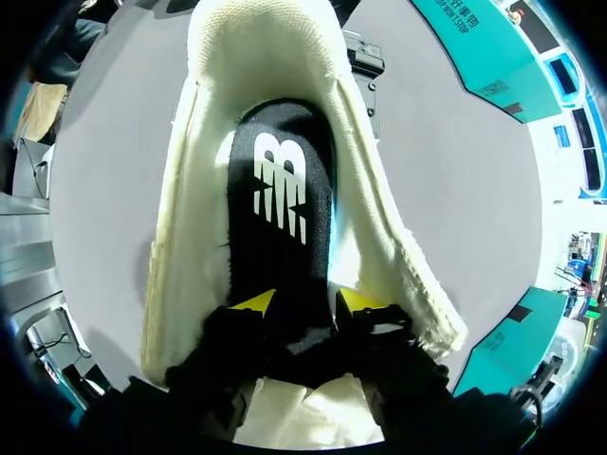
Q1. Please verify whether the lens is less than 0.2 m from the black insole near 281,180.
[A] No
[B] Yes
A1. [B]

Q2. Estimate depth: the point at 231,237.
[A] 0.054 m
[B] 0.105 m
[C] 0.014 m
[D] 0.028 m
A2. [B]

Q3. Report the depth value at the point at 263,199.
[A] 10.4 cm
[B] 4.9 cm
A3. [A]

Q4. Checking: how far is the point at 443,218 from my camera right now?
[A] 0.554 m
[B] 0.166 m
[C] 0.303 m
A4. [B]

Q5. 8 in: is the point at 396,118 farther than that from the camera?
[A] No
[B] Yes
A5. [A]

